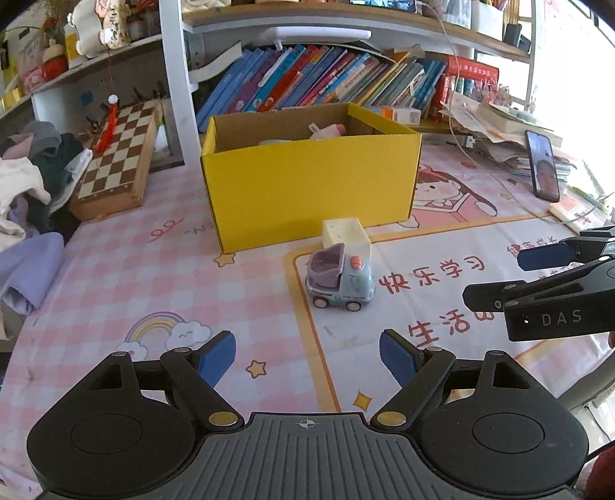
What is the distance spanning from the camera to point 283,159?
0.259m

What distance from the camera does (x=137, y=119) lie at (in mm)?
452

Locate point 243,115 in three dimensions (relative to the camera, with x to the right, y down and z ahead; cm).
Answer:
(-10.3, -23.6, 40.0)

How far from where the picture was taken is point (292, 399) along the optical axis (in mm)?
190

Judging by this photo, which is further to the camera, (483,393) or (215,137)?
(215,137)

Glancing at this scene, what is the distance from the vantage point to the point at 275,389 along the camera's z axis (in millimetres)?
196

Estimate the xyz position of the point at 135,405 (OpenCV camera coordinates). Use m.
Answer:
(-0.045, 0.036, 0.058)

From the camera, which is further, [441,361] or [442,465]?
[441,361]

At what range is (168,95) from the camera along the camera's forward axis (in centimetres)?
50.8

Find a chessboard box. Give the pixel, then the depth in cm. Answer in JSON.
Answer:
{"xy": [115, 162], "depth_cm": 40.3}

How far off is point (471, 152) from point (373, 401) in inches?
26.22

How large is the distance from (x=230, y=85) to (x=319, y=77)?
0.666 feet

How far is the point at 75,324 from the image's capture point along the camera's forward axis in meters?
0.234

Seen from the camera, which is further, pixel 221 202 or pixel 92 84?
pixel 92 84

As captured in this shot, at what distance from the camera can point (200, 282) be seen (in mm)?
282

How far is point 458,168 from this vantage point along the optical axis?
1.659ft

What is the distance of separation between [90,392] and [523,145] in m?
0.710

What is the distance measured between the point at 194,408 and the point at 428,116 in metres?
0.835
